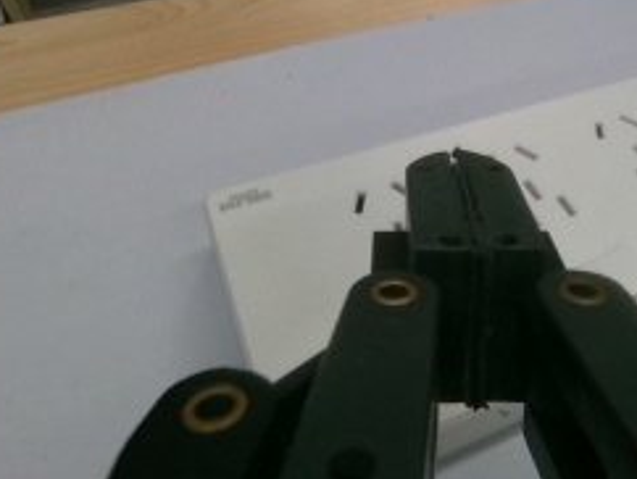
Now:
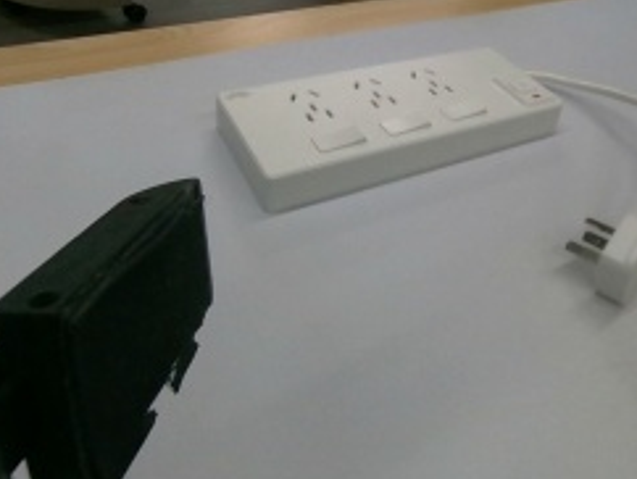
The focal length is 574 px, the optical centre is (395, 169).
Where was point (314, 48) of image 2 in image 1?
[403, 47]
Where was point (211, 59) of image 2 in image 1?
[225, 74]
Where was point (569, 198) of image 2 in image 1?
out of view
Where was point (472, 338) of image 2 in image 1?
out of view
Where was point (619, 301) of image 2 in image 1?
out of view
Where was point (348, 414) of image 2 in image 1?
out of view
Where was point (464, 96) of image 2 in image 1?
out of view
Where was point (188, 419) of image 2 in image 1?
out of view
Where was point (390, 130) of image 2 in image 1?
hidden
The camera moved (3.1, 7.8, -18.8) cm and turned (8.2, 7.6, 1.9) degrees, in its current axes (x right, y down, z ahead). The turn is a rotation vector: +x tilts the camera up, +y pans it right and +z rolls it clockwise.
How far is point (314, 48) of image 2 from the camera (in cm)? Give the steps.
In image 1: (403, 47)
Lens distortion: small
With the camera's turn undone = (403, 47) rotated by (-8.2, -7.6, -1.9) degrees = (324, 131)
Shift in y = 131 - 48 = 83 px
Pixels from centre = 131 - 169 = -38 px
Depth = (focal length × move down - pixels from centre × move ahead) / shift = (574 × 7.8 - (-38) × (-18.8)) / 83 = (4477.2 - 714.4) / 83 = 3762.8 / 83 = 45.3 cm
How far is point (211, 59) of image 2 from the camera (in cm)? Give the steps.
In image 1: (225, 74)
Lens distortion: small
With the camera's turn undone = (225, 74) rotated by (-8.2, -7.6, -1.9) degrees = (139, 162)
Shift in y = 162 - 59 = 103 px
Pixels from centre = 162 - 169 = -7 px
Depth = (focal length × move down - pixels from centre × move ahead) / shift = (574 × 7.8 - (-7) × (-18.8)) / 103 = (4477.2 - 131.6) / 103 = 4345.6 / 103 = 42.2 cm
